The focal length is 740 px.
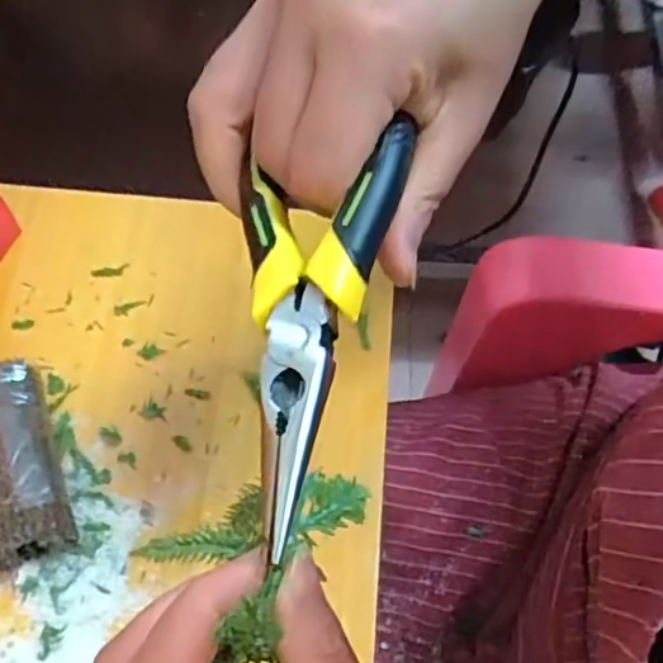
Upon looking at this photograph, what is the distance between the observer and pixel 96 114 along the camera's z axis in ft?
2.485

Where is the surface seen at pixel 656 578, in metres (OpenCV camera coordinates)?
(0.112, 0.086, 0.245)

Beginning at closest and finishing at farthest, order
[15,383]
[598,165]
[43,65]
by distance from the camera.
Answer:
[15,383] → [43,65] → [598,165]

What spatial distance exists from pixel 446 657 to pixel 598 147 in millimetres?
966

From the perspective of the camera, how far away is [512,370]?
50.6 cm

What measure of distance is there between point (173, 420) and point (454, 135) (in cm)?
24.8

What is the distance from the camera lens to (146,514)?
1.246ft

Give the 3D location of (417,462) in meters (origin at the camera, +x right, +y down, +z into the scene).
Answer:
(0.053, 0.081, 0.443)

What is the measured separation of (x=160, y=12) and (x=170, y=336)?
0.342m

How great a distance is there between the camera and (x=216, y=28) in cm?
65.8

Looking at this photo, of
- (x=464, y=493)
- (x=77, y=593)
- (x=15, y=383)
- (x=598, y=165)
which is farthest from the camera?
(x=598, y=165)

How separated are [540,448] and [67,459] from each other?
0.908 feet

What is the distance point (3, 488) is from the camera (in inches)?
14.19

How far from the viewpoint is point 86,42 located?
2.229ft

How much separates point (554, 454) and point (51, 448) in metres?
0.291

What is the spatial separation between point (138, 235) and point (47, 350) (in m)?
0.092

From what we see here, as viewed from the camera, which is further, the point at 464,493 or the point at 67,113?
the point at 67,113

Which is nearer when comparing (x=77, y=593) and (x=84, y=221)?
(x=77, y=593)

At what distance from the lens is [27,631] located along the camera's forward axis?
0.346 meters

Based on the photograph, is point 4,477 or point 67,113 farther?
point 67,113

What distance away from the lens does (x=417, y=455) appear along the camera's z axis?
444 millimetres

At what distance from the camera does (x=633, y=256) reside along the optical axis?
1.582ft

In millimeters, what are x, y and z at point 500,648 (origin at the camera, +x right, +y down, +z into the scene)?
(98, 185, 410)
